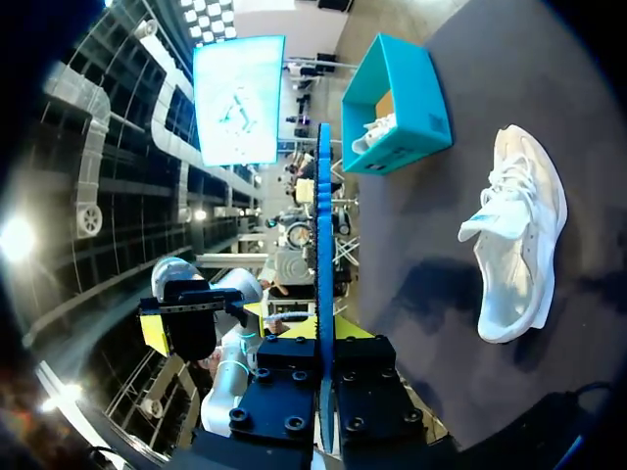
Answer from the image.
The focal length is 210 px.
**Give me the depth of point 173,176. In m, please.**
3.777 m

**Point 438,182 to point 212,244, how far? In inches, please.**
260.8 in

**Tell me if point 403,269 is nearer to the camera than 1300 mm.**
Yes

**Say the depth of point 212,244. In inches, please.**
227.4 in

